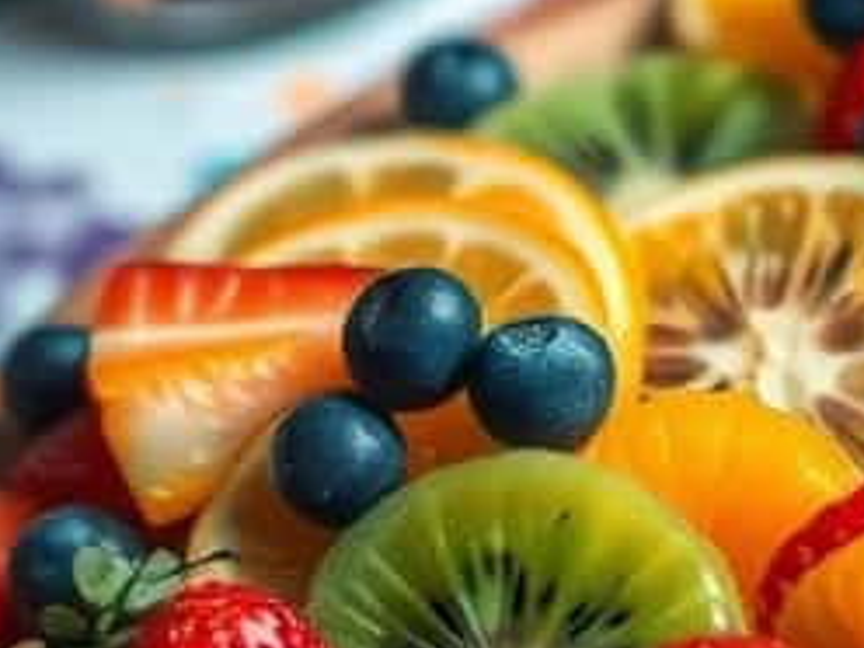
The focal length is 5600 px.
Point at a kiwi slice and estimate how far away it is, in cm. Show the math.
Location: (513, 594)
Edges: (315, 625), (722, 559)
Apparent span = sqrt((722 - 315)^2 + (625 - 559)^2) = 412 px
Real span ≈ 4.1 cm
Depth = focal length * real span / apparent span = 5600 * 4.1 / 412 = 55.7 cm
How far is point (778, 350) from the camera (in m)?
0.601
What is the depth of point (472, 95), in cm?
66.0
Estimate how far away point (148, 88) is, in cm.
74.3
